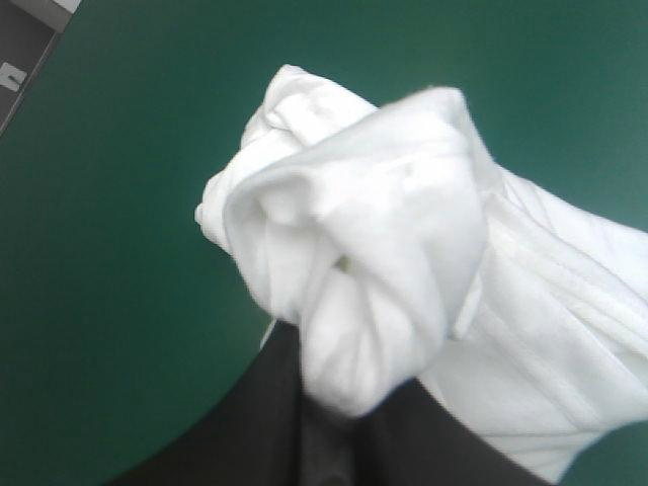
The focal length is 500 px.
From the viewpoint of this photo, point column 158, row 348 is 39.8 cm away.
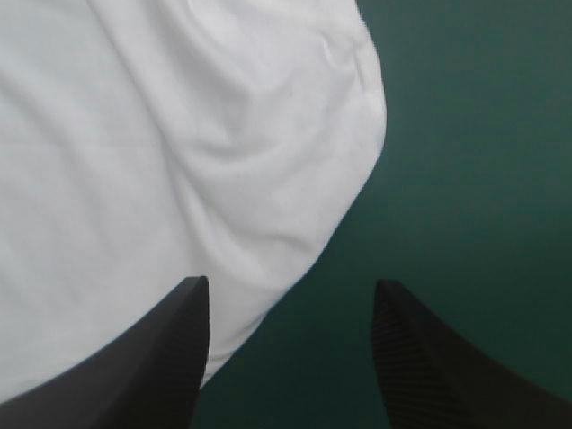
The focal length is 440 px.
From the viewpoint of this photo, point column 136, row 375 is 7.5 cm away.
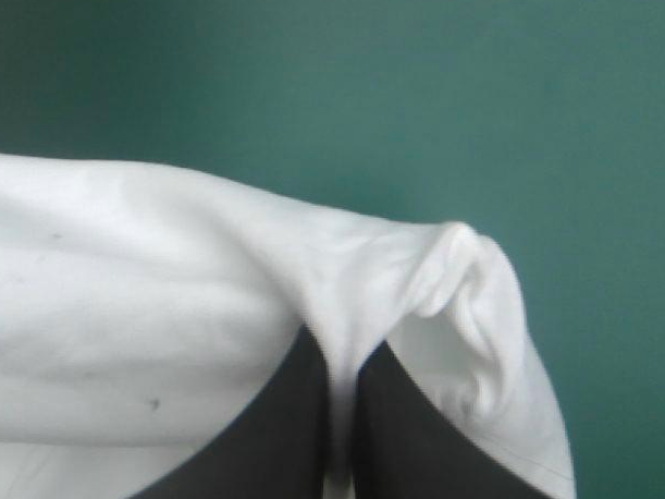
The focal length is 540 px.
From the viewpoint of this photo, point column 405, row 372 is 9.7 cm away.
